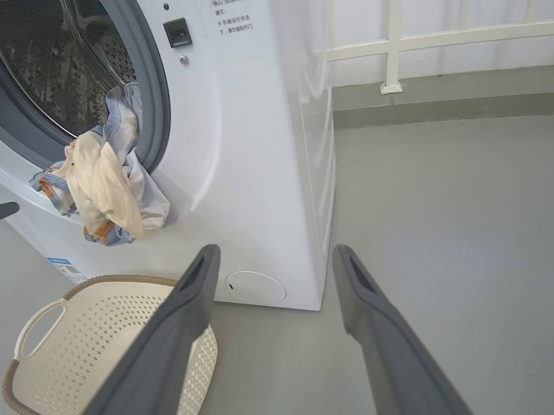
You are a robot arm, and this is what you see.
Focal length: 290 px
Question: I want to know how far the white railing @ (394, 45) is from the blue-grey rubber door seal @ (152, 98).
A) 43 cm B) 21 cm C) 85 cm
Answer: C)

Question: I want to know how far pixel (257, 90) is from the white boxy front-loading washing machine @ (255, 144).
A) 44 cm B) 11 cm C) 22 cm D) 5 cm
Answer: D)

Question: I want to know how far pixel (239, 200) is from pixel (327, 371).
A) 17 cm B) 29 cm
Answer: B)

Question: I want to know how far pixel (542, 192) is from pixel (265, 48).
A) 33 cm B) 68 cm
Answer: B)

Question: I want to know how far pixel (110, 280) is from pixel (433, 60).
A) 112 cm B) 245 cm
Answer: A)

